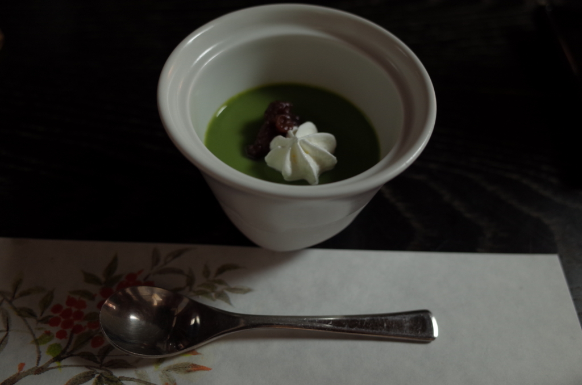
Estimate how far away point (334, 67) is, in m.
0.151
